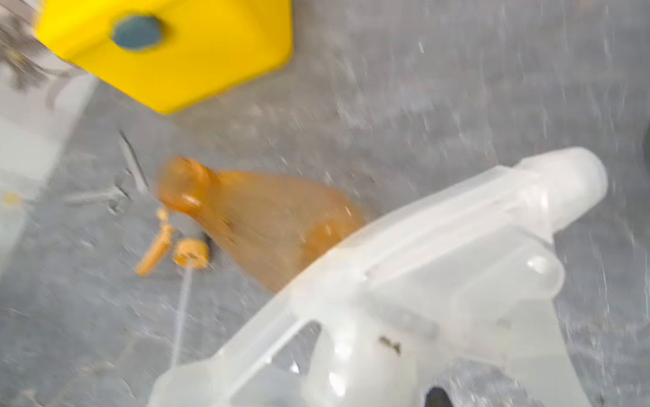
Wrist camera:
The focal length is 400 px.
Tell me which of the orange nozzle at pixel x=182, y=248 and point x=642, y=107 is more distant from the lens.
The orange nozzle at pixel x=182, y=248.

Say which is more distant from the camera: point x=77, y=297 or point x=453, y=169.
Point x=77, y=297.

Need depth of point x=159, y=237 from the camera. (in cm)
About 45.0 centimeters.

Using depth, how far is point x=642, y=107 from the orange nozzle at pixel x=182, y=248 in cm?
About 41.1 centimeters.

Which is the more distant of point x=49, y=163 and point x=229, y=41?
Point x=49, y=163.

